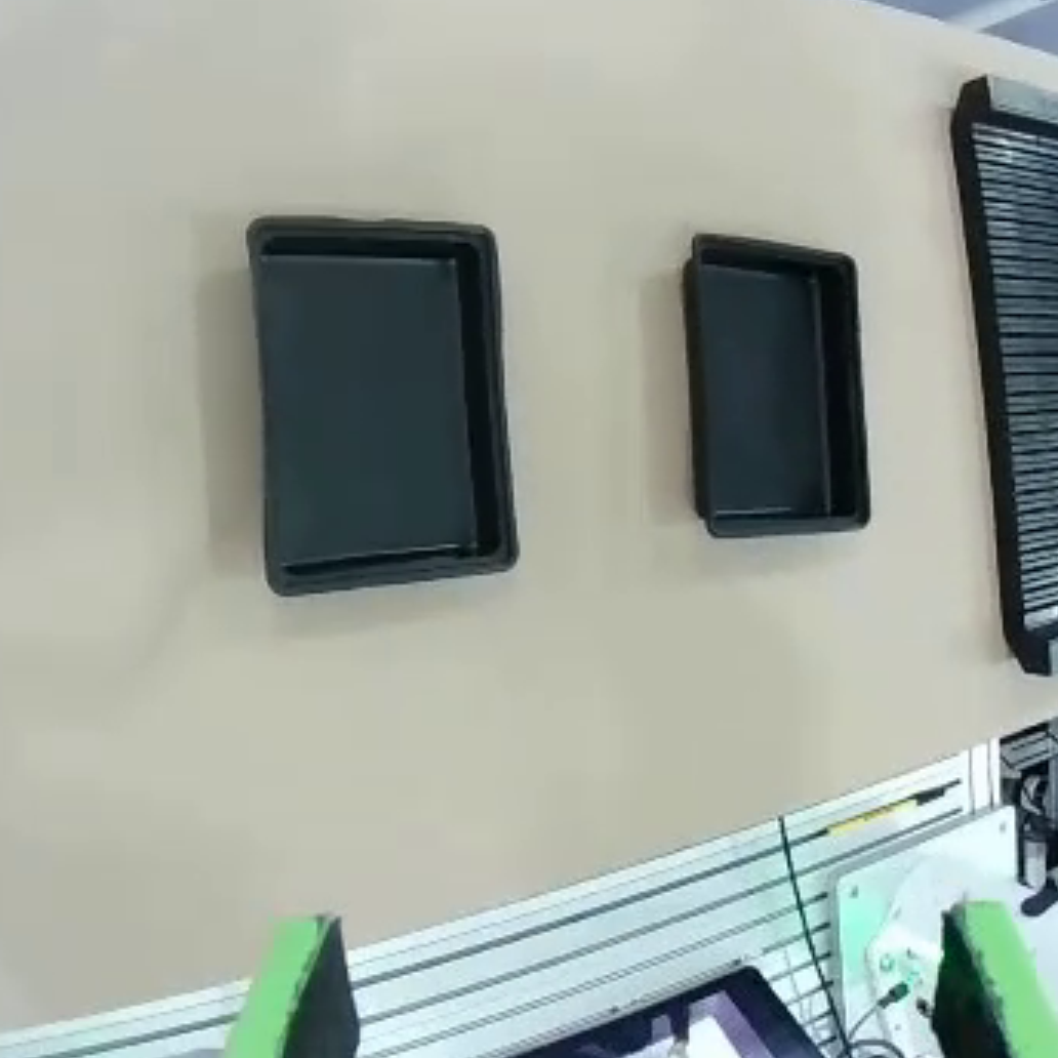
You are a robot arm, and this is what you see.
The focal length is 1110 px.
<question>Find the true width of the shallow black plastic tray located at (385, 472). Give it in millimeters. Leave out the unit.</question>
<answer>130</answer>
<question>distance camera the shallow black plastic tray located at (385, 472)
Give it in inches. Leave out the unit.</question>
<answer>23.1</answer>
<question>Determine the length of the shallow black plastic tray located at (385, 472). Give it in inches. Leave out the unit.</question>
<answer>7.5</answer>
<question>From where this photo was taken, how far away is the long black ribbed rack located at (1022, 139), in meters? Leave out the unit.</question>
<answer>0.839</answer>
